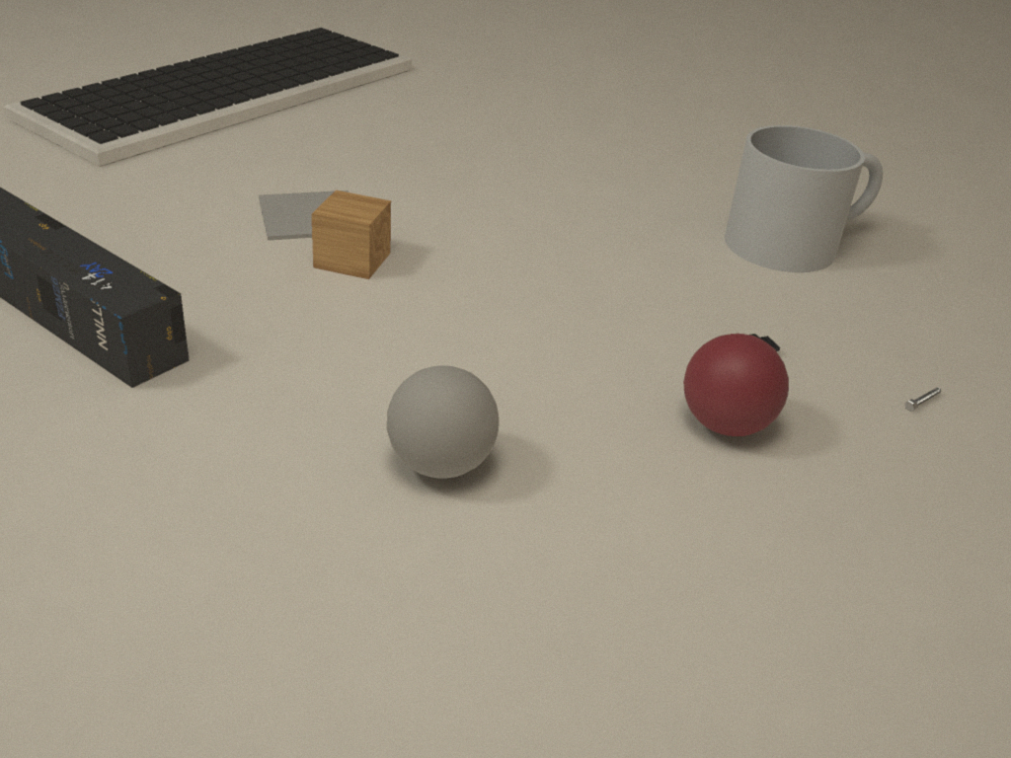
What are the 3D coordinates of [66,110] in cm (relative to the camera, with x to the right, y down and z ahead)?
(-36.3, -22.2, 83.6)

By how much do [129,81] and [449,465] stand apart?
23.26 inches

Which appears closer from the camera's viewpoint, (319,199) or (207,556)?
(207,556)

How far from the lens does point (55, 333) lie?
59.2cm

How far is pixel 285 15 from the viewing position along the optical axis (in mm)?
1147

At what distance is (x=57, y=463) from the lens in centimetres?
50.5

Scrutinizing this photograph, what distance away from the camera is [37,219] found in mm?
613

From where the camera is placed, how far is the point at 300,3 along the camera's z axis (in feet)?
3.90

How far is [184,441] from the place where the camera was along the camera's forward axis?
526 mm

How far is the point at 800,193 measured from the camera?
69.8 centimetres

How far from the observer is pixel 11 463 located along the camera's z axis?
0.50 m

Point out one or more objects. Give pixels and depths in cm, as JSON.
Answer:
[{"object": "bolt", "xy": [921, 399], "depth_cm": 60.3}, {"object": "ball", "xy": [442, 421], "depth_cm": 48.2}]

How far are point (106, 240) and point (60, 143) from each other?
0.548 feet

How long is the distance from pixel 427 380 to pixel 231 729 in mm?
182

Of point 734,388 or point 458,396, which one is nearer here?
point 458,396

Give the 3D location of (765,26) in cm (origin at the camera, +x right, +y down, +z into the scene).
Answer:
(32.6, -44.2, 126.5)

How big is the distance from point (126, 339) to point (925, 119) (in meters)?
0.83
